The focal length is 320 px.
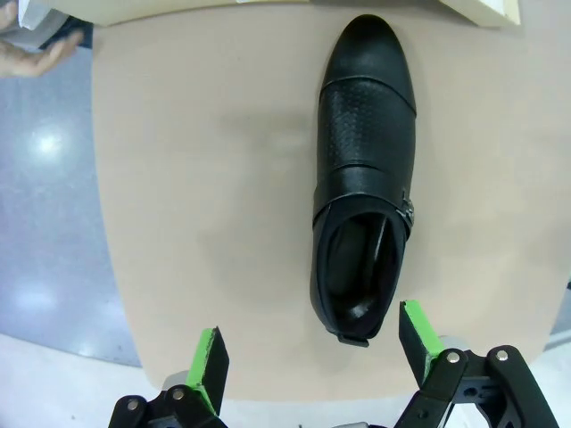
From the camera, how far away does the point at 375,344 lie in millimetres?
361

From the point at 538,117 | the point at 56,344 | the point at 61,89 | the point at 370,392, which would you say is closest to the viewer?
the point at 538,117

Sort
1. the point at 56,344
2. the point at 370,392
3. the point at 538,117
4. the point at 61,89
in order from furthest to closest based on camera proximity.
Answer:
the point at 56,344
the point at 61,89
the point at 370,392
the point at 538,117

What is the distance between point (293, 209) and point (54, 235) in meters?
1.46

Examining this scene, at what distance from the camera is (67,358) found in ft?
4.95

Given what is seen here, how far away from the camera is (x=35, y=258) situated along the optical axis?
128.6cm

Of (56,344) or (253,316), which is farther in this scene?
(56,344)

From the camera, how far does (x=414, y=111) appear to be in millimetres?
254

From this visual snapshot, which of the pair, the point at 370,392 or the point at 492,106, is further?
the point at 370,392

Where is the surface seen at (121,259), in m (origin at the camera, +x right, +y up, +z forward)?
(-0.192, -0.031, 0.328)

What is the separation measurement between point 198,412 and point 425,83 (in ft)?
1.01

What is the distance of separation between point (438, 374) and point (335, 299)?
0.21m

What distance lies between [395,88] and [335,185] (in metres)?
0.10

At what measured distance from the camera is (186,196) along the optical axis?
0.30 meters

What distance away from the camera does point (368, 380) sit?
0.38 meters

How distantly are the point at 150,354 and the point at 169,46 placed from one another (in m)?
0.36

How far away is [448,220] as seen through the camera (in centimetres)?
30.9

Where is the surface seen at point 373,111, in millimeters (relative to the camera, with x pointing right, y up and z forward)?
(63, 94, 234)

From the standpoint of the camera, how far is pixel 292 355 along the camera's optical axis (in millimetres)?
367

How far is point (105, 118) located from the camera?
27.9 centimetres

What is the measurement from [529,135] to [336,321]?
28.7 centimetres

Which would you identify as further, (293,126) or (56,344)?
(56,344)

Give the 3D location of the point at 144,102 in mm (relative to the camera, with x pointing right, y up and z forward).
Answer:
(-144, 126, 274)
